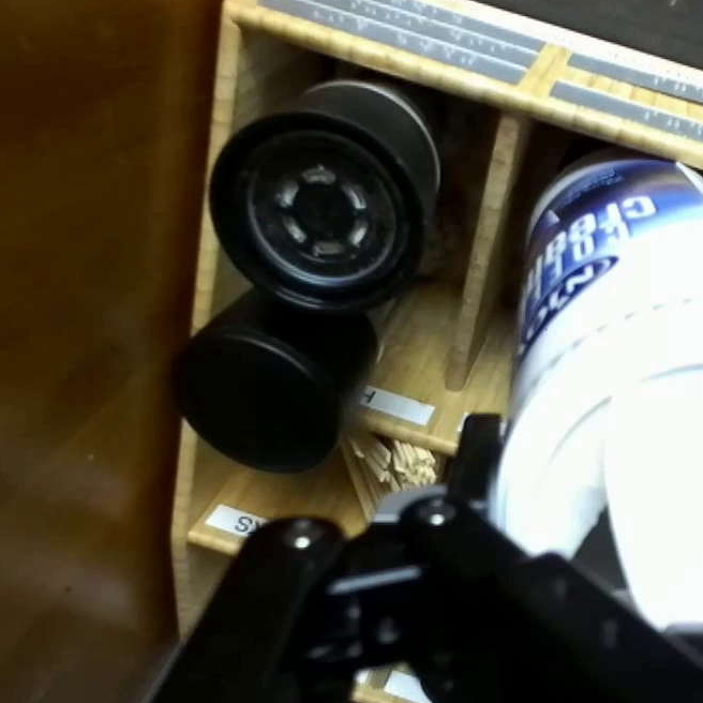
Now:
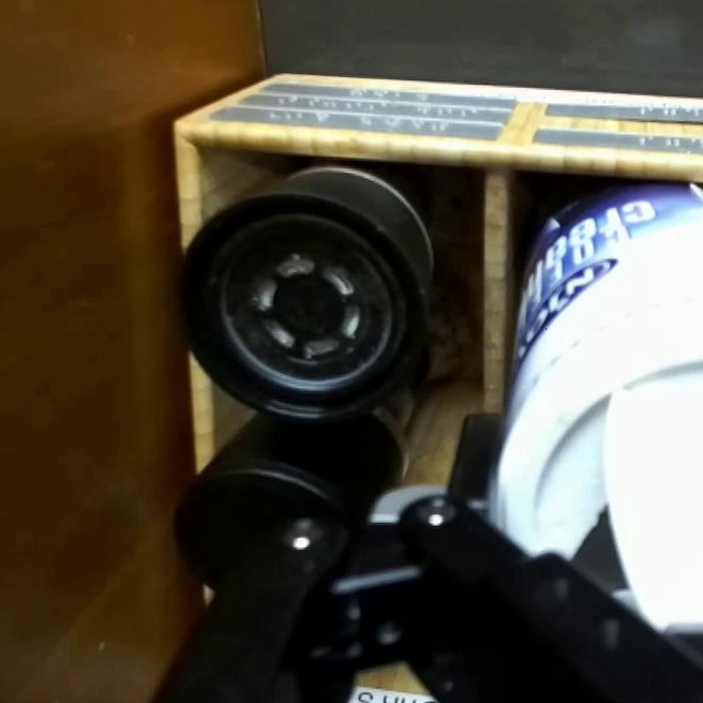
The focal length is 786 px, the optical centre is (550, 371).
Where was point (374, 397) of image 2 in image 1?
[368, 300]
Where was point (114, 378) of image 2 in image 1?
[134, 230]
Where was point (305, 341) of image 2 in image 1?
[316, 240]
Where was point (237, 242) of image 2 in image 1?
[271, 145]
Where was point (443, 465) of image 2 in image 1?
[412, 361]
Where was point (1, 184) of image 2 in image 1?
[67, 47]
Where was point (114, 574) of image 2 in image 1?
[109, 401]
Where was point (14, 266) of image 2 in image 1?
[67, 122]
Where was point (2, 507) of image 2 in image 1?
[29, 331]
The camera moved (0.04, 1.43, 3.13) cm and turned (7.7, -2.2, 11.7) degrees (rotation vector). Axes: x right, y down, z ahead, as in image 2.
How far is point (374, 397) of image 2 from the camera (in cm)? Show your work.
Same point in image 1: (368, 300)
Lens distortion: small
Corrected for the turn = (368, 300) rotated by (-7.7, 2.2, -11.7) degrees = (400, 440)
Shift in y = 440 − 397 = 43 px
Pixels from centre = 440 − 371 = 69 px
Depth = (focal length × move down − pixels from centre × move ahead) ÷ shift = (786 × 1.43 − 69 × 3.13) ÷ 43 = (1123.98 − 215.97) ÷ 43 = 908.01 ÷ 43 = 21.1 cm
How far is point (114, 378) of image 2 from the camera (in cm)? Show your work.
Same point in image 1: (134, 230)
Lens distortion: small
Corrected for the turn = (134, 230) rotated by (-7.7, 2.2, -11.7) degrees = (166, 419)
Shift in x = 166 − 114 = 52 px
Pixels from centre = 166 − 550 = -384 px
Depth = (focal length × move right − pixels from centre × move ahead) ÷ shift = (786 × 0.04 − (-384) × 3.13) ÷ 52 = (31.44 − (-1201.92)) ÷ 52 = 1233.36 ÷ 52 = 23.7 cm
